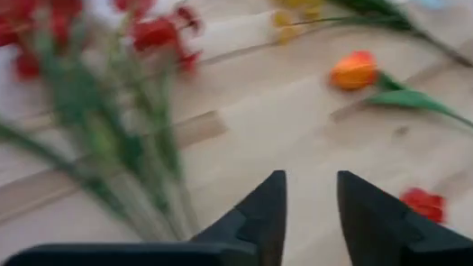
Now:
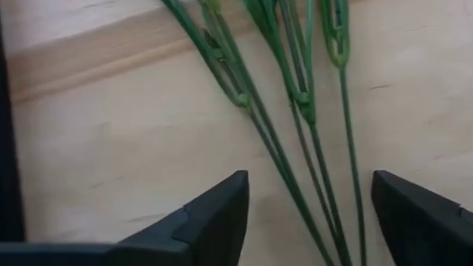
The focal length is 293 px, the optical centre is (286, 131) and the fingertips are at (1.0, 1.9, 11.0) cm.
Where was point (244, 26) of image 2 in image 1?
[116, 171]
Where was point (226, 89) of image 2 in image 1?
[114, 208]
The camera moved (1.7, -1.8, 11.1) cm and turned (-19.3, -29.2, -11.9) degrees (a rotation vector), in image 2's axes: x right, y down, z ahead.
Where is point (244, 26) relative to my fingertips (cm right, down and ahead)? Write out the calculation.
Same point in image 1: (116, 171)
Lens distortion: small
Without the rotation = (116, 171) rotated by (19.3, 29.2, 11.9) degrees = (286, 54)
Shift in x = 286 - 244 = 42 px
Pixels from centre = 286 - 286 = 0 px
Depth = (focal length * move right - pixels from centre * move ahead) / shift = (293 * 1.7 - 0 * 11.1) / 42 = (498.1 - 0) / 42 = 498.1 / 42 = 11.9 cm
Right of the camera = (x - centre x) * depth / focal length = (244 - 286) * 11.9 / 293 = -1.7 cm
Down from the camera = (y - centre y) * depth / focal length = (26 - 131) * 11.9 / 293 = -4.3 cm
Offset = (right, down, depth) - fingertips = (-1.7, -4.3, 11.9) - (1.0, 1.9, 11.0) = (-2.7, -6.2, 0.9) cm
Between the fingers? no
